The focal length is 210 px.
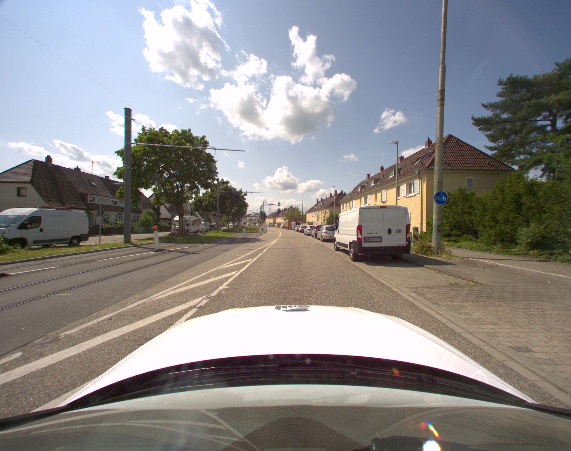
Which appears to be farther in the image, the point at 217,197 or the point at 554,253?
the point at 217,197

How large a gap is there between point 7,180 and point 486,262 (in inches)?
1729

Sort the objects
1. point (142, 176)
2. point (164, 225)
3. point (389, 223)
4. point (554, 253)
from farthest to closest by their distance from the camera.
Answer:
1. point (164, 225)
2. point (142, 176)
3. point (554, 253)
4. point (389, 223)

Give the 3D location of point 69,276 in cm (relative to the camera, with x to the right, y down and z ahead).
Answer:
(-655, 153, 637)

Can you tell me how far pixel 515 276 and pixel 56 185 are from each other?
4325 centimetres

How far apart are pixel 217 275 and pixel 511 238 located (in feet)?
47.1

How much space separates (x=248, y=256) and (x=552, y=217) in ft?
46.2

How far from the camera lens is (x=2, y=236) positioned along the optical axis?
9898mm

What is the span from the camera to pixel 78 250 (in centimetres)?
1129

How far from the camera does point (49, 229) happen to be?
12812 millimetres

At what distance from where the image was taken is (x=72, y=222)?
557 inches

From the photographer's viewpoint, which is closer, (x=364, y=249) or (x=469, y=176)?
(x=364, y=249)

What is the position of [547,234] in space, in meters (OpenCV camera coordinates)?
(11.58, 0.44, 9.59)

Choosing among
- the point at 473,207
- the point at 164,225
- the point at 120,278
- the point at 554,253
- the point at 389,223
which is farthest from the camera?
the point at 164,225

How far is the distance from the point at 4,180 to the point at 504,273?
4371 cm

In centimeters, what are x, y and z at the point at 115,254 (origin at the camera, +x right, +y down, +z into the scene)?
(-896, 154, 1099)

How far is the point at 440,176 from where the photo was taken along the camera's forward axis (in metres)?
18.4

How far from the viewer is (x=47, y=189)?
26381mm

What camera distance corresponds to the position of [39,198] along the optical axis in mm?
25190

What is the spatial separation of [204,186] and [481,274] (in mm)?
28457

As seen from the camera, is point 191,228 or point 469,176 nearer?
point 469,176

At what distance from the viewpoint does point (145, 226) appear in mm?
33998

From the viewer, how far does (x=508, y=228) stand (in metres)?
11.1
